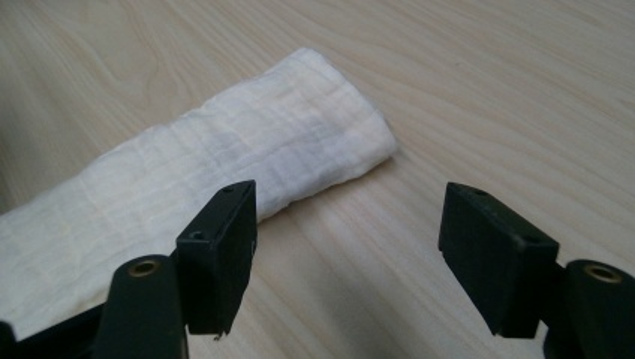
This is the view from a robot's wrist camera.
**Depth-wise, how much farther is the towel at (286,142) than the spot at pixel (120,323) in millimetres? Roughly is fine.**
~111 millimeters

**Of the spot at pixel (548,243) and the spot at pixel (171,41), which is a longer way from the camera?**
the spot at pixel (171,41)

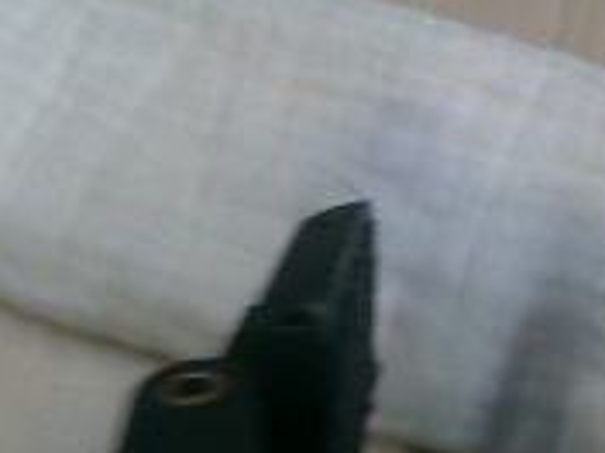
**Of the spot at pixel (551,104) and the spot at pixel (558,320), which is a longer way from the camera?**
the spot at pixel (551,104)

